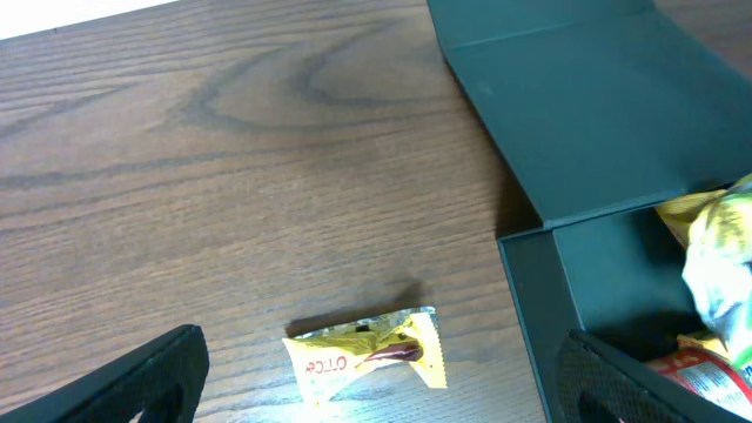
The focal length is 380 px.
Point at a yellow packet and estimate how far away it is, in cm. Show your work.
Pixel: (337, 353)
Edge pixels: (294, 368), (440, 346)
Size in pixels = sqrt((440 - 294)**2 + (368 - 346)**2) = 148 px
Physical size ~ 10.5 cm
Distance from the camera = focal length * physical size / size in pixels = 380 * 10.5 / 148 = 27.0 cm
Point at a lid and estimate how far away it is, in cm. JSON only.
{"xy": [615, 106], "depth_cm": 27.1}
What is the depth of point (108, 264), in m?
0.286
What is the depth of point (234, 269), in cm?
29.0
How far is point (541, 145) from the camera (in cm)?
25.5
